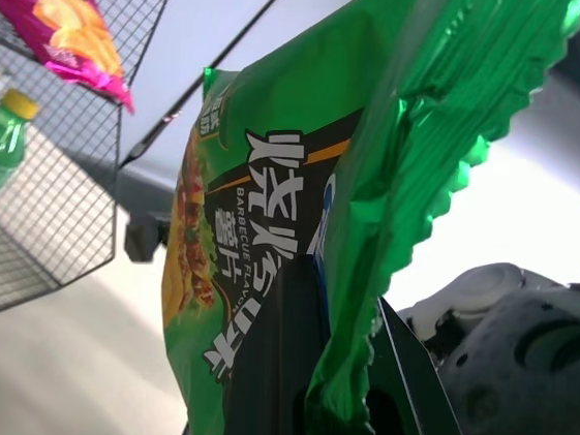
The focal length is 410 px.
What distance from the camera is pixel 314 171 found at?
10.2cm

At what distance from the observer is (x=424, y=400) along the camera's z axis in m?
0.064

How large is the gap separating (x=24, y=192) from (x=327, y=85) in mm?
597

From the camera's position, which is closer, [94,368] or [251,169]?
[251,169]

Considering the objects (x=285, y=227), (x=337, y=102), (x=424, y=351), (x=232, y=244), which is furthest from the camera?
(x=232, y=244)

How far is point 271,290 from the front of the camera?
80 mm

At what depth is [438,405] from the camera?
6.4 centimetres

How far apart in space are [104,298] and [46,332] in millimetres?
122

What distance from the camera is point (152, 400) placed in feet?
1.363

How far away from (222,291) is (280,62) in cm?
7.9

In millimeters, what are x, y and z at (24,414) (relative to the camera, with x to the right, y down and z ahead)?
(-202, 150, 295)

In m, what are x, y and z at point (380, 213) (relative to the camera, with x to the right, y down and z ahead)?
(0.015, -0.001, 0.067)

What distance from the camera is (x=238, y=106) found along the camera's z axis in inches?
4.84

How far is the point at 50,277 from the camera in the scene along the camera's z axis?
449 mm

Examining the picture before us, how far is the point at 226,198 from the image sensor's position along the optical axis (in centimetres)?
13.7

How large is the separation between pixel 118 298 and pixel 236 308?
446mm

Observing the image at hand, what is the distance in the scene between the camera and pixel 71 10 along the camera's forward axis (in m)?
0.349

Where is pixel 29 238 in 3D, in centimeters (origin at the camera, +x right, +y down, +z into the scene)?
(-31.5, 2.5, 47.8)

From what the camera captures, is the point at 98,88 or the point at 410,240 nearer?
the point at 410,240

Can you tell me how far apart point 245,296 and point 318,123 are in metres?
0.061

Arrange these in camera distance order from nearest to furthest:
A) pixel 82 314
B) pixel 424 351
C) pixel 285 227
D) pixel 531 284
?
pixel 424 351 → pixel 285 227 → pixel 531 284 → pixel 82 314

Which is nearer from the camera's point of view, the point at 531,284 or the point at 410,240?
the point at 410,240

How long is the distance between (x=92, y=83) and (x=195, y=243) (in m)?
0.263
